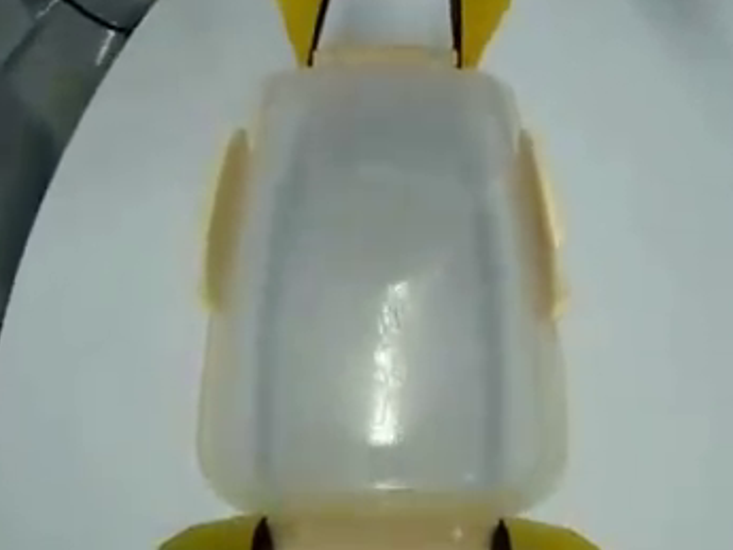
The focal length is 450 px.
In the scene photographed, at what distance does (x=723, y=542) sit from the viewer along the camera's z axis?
0.498ft

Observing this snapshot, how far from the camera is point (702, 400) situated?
18.7cm

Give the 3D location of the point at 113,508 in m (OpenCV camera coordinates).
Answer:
(-0.124, 0.109, 0.170)

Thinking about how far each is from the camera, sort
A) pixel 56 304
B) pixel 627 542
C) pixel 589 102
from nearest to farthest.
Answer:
pixel 627 542 → pixel 56 304 → pixel 589 102

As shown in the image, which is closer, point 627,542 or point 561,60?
point 627,542

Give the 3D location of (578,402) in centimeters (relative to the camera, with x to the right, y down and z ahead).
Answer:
(10.1, 5.9, 19.0)

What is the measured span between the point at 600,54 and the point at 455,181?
216 mm

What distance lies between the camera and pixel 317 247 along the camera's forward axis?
205mm

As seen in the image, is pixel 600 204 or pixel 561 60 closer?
pixel 600 204

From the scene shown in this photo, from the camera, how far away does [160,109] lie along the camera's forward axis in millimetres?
276

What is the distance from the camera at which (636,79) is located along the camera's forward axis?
11.48 inches

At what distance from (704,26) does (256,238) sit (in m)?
0.550

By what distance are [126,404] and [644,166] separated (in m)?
0.336

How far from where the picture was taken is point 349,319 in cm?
19.0

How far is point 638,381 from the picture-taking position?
19.3cm

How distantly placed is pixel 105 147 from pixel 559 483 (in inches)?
13.25

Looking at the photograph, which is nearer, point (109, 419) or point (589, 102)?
point (109, 419)

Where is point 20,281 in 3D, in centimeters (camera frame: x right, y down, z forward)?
(-21.9, -0.3, 22.3)

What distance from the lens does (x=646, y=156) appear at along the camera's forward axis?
0.838 feet

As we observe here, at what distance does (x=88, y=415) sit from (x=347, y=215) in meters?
0.166

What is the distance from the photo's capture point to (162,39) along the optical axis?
1.038 feet

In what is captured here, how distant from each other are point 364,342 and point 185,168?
0.515 ft

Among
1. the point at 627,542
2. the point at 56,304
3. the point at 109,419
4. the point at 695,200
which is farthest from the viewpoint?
the point at 695,200
